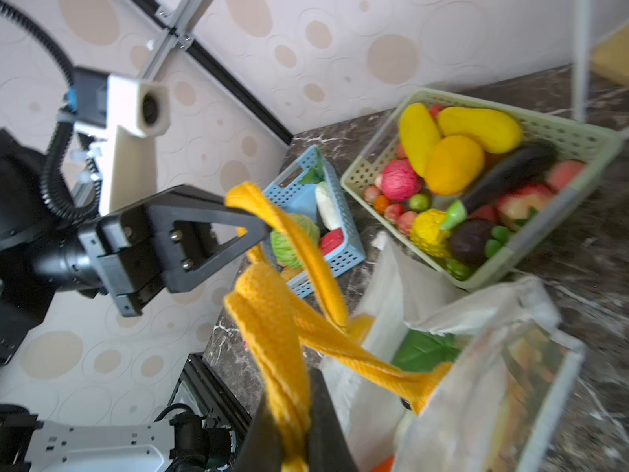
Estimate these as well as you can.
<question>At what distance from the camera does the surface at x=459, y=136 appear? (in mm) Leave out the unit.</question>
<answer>365</answer>
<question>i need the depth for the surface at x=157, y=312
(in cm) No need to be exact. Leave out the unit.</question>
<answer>70</answer>
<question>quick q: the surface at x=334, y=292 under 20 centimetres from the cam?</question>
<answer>yes</answer>
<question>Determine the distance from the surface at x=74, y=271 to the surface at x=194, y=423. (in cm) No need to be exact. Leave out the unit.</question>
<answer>42</answer>
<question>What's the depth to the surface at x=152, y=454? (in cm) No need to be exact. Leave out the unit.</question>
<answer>40</answer>
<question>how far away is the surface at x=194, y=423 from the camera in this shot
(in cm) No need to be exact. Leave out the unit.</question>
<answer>47</answer>
